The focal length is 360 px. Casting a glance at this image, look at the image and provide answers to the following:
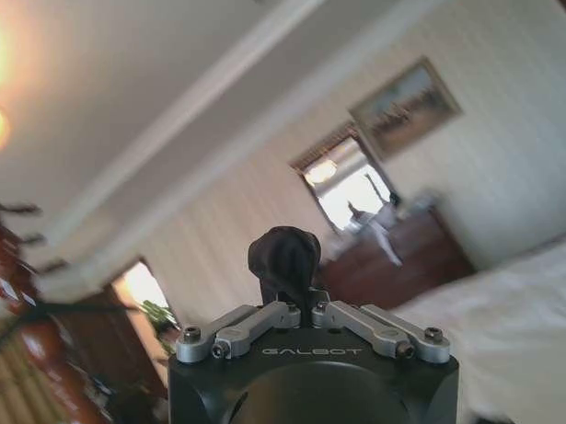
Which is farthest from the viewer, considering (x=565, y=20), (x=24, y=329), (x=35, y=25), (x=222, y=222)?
(x=222, y=222)

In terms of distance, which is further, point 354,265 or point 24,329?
point 354,265

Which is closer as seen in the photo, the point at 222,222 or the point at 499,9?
the point at 499,9

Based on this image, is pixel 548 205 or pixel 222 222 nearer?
pixel 548 205

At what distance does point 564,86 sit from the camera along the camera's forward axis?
2.85 meters

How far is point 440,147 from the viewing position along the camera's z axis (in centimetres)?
321.7

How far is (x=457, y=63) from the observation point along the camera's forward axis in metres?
3.10

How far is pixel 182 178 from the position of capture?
421.7 cm

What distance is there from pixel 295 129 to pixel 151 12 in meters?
1.84

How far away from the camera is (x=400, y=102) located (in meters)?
3.29

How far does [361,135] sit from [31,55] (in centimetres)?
257.6

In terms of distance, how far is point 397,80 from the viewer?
3.28 meters

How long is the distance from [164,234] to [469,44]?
3.74m

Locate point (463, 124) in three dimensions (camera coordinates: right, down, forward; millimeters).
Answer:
(1573, -764, 3132)

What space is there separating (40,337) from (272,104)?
329.6 centimetres

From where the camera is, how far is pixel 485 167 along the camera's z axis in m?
3.11

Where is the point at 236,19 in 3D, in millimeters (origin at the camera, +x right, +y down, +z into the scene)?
(-335, -1371, 2555)

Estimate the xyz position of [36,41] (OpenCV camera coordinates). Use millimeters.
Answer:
(-1272, -880, 1841)

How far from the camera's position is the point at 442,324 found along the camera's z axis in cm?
106.3

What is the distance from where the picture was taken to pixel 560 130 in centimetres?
289.3

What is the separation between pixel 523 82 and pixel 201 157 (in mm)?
3151

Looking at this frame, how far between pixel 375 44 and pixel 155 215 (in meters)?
3.09

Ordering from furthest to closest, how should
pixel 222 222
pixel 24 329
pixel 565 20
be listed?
pixel 222 222 > pixel 565 20 > pixel 24 329
